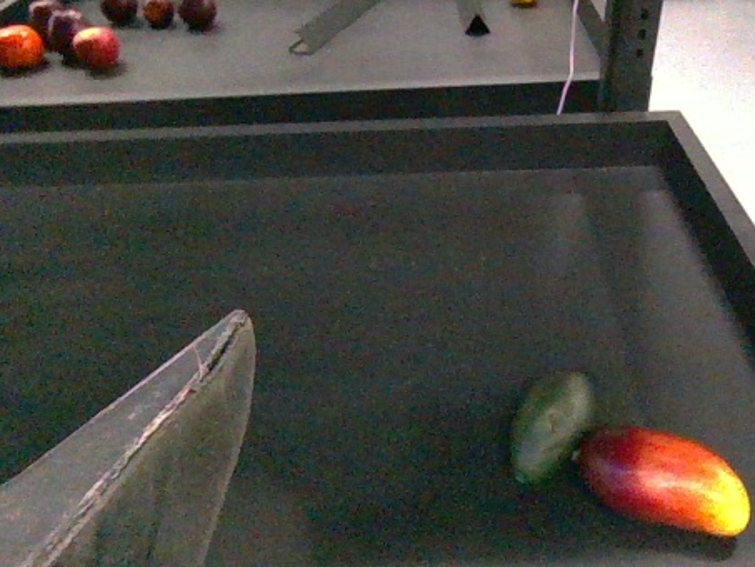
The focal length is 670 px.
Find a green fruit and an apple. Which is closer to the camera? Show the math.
Green fruit: pixel (555, 416), depth ≈ 50.1 cm
Apple: pixel (95, 45), depth ≈ 115.4 cm
Depths: 50.1 < 115.4
Answer: green fruit
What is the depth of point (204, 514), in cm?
8.4
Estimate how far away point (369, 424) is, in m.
0.56
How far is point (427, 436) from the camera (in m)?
0.55
